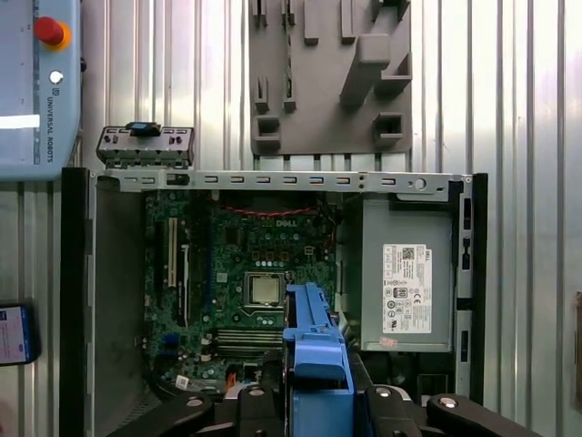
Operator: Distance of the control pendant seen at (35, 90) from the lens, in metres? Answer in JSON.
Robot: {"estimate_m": 0.439}
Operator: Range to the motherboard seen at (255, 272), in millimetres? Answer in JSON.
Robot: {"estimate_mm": 450}
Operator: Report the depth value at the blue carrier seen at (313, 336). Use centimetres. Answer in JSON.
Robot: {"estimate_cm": 12.9}
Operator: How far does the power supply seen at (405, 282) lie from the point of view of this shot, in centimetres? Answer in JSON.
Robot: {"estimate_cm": 31.2}
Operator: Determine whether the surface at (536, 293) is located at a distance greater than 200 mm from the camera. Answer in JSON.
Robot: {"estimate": true}
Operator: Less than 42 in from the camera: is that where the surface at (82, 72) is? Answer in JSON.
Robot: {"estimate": true}
